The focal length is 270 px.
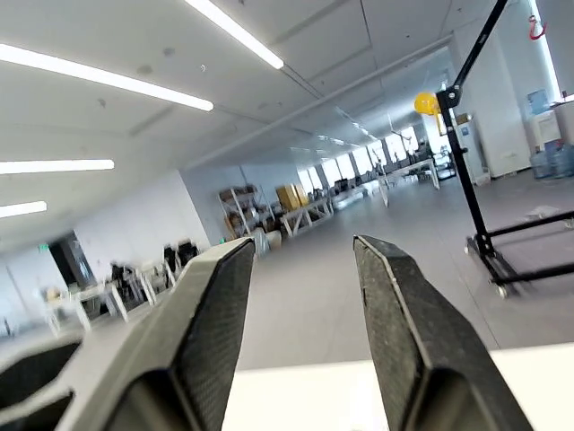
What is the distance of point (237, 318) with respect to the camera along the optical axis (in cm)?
8.0

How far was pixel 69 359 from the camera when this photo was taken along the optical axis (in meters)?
0.20

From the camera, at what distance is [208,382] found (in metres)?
0.06

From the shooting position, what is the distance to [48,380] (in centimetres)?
19.5

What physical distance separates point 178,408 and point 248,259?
0.148ft

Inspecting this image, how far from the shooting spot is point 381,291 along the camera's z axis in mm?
71

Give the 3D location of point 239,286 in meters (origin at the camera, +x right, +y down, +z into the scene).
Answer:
(-0.018, 0.018, 0.083)

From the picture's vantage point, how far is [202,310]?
6.0cm

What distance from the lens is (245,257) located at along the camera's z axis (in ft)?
0.29

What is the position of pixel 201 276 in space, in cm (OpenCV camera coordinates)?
(-2.4, 1.2, 6.7)

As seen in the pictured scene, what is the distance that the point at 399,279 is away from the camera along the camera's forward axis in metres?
0.07

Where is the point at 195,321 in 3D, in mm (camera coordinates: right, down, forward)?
(-22, 20, 58)

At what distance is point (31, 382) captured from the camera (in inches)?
7.46

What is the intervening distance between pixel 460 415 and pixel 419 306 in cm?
2.0
